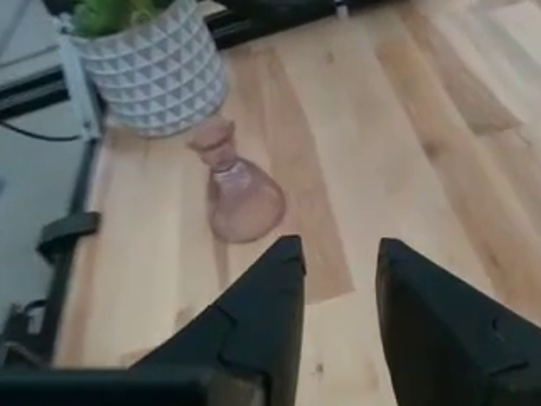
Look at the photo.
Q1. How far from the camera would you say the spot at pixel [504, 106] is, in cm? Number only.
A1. 46.8

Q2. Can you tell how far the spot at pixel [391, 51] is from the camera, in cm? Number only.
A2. 58.1

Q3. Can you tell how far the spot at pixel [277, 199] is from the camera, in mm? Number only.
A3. 460

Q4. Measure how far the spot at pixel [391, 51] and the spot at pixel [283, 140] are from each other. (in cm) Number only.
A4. 16.6

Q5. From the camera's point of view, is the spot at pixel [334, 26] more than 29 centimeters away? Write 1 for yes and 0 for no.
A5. 1

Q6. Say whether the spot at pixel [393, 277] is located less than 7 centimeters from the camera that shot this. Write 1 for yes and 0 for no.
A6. 0

